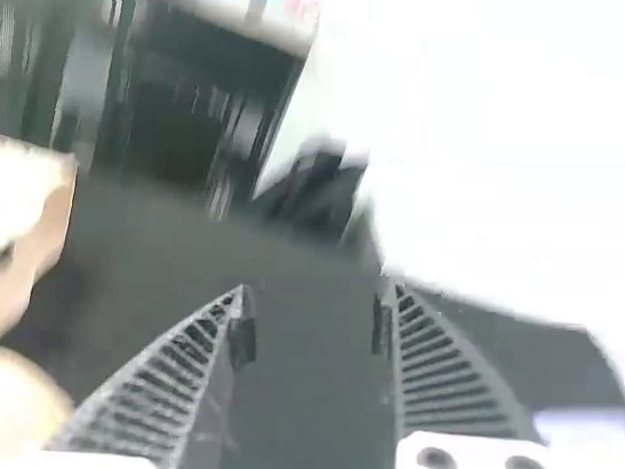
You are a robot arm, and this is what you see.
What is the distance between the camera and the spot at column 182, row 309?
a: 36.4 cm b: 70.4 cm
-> a
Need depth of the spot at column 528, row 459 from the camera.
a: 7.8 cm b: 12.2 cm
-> a
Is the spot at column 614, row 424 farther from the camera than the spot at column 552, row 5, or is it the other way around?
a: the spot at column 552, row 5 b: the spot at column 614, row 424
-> a
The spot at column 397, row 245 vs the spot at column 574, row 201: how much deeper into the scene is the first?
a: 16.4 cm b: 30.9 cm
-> a
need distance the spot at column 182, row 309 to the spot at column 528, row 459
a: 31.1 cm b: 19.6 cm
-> a
